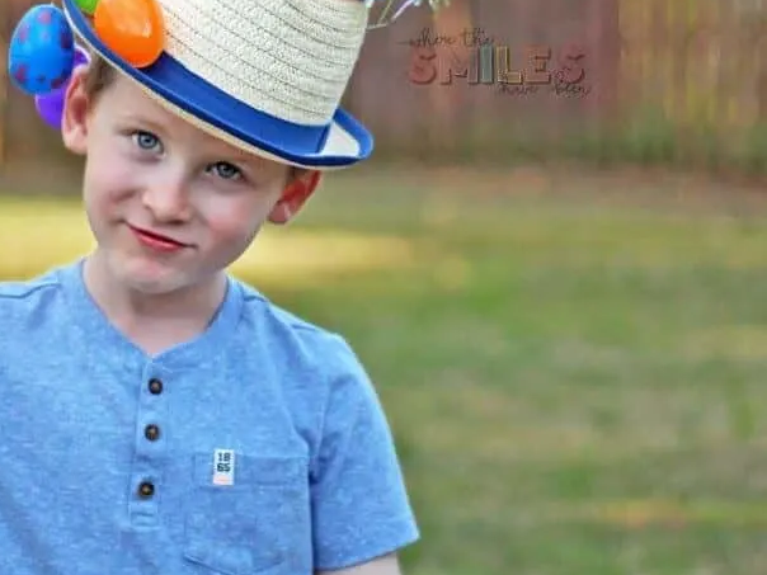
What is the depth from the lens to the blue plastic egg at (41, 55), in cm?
246.3
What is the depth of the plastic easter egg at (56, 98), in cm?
259.4
